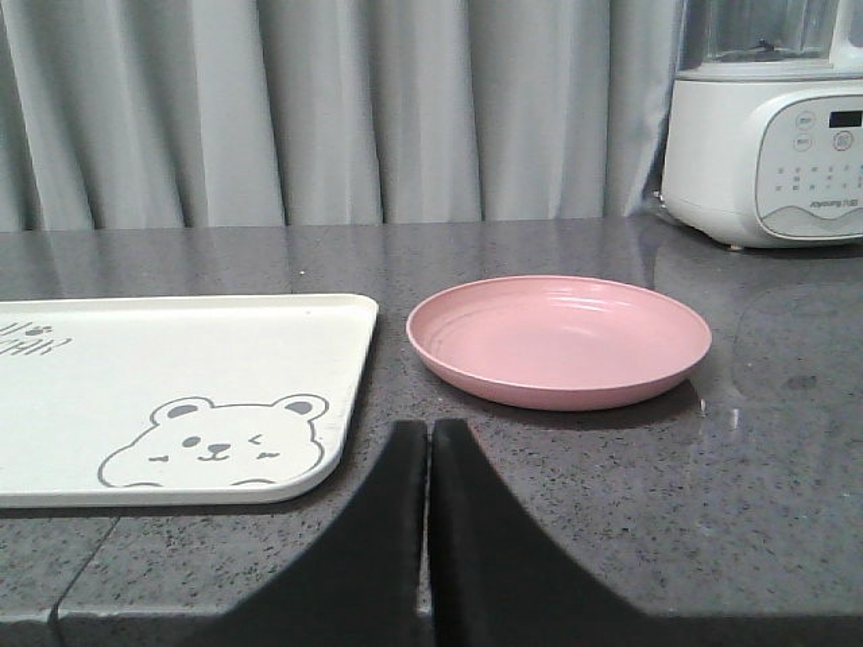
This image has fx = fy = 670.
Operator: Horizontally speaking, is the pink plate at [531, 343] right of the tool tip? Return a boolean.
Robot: True
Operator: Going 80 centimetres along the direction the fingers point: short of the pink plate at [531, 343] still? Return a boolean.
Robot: False
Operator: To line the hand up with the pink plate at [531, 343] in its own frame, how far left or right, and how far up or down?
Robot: 7.5 centimetres right and 12.5 centimetres down
